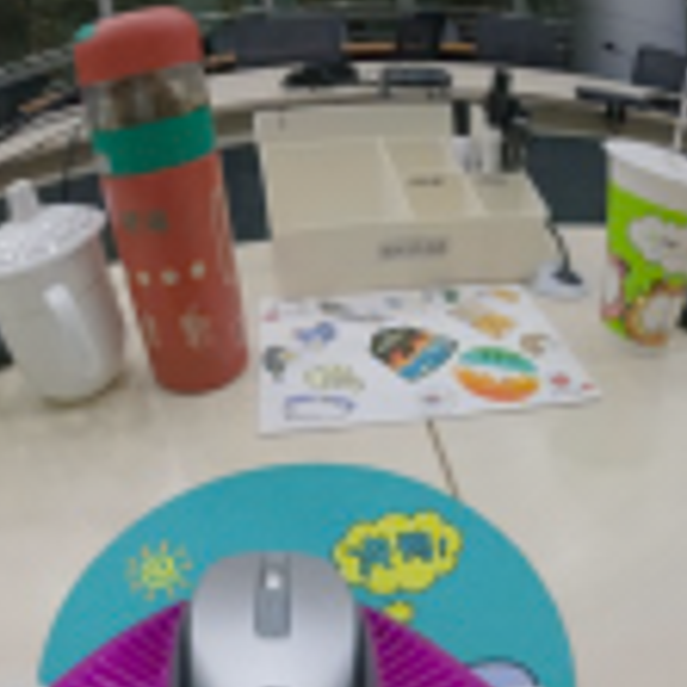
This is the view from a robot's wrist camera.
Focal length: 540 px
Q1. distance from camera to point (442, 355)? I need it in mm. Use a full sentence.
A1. The distance between the lens and point (442, 355) is 347 mm.

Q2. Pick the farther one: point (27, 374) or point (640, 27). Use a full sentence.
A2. Checking point (27, 374) against point (640, 27), the farther from the camera turns out to be point (640, 27).

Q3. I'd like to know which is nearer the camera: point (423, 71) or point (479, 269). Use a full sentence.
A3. Point (423, 71) and point (479, 269) differ in depth, and the closer of them is point (479, 269).

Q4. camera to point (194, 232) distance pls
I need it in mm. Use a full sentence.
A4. In camera coordinates, point (194, 232) has a depth of 270 mm.

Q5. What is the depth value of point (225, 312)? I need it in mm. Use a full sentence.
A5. In this image, the depth of point (225, 312) is roughly 306 mm.

